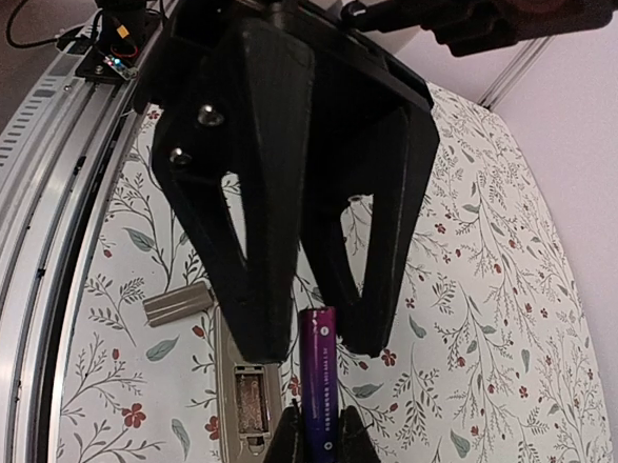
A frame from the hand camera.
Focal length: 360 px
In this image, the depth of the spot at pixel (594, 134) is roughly 51.2 cm.
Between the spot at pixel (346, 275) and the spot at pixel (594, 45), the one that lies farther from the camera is the spot at pixel (594, 45).
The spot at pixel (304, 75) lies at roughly 8.1 cm from the camera.
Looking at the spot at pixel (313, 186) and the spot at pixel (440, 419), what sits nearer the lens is the spot at pixel (313, 186).
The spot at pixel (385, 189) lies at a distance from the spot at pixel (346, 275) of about 3.3 cm.
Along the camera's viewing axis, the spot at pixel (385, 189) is 11.1 cm out.
